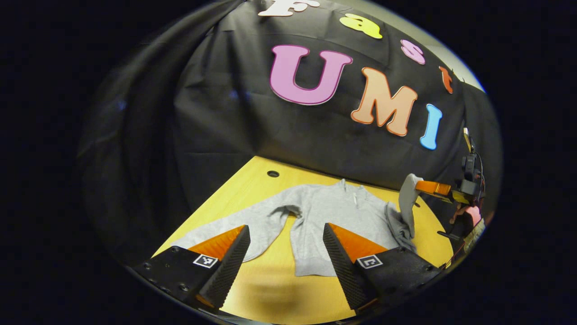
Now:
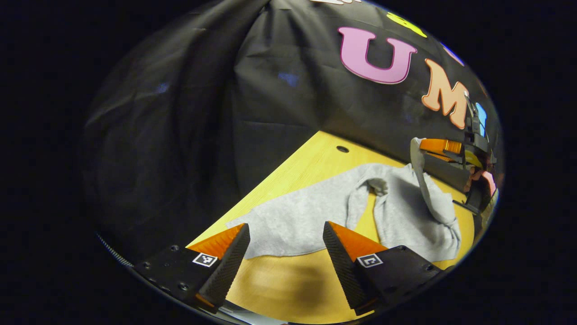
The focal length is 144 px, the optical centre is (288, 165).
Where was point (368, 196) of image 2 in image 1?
[287, 219]
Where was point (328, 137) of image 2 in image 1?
[262, 163]
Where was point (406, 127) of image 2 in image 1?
[336, 145]
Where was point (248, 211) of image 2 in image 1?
[182, 236]
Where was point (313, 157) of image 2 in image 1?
[239, 186]
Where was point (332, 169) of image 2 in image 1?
[254, 197]
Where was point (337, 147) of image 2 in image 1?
[268, 172]
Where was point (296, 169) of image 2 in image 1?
[222, 199]
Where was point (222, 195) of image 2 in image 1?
[177, 221]
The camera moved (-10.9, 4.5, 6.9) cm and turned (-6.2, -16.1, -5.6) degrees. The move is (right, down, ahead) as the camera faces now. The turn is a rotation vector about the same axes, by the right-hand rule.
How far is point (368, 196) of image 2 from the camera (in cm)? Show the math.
Match in image 1: (287, 219)
Lens distortion: too large to triangulate
Estimated depth ≈ 30.4 cm
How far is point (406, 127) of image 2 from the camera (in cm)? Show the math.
Match in image 1: (336, 145)
Lens distortion: too large to triangulate
Estimated depth ≈ 43.5 cm
